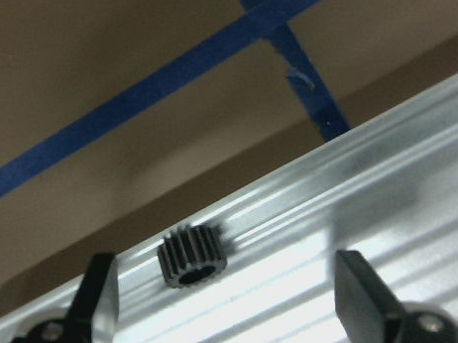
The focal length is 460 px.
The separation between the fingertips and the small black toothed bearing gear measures 0.02 m.
